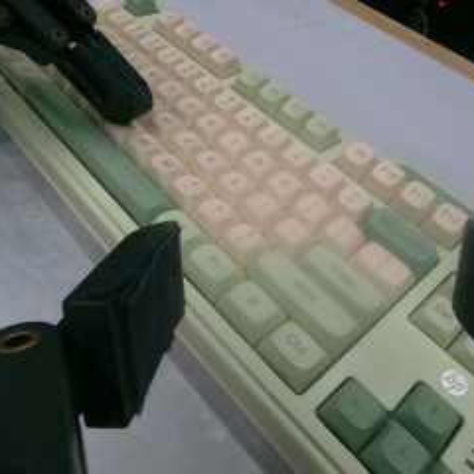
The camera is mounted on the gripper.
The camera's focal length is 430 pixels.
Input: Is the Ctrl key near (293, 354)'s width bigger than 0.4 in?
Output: Yes.
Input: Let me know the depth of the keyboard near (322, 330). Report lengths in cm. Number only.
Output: 16.0
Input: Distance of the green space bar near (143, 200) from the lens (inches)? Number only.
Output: 7.4
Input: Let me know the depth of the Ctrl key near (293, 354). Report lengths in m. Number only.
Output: 0.151
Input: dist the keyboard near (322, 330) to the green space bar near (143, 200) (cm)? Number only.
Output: 9.5
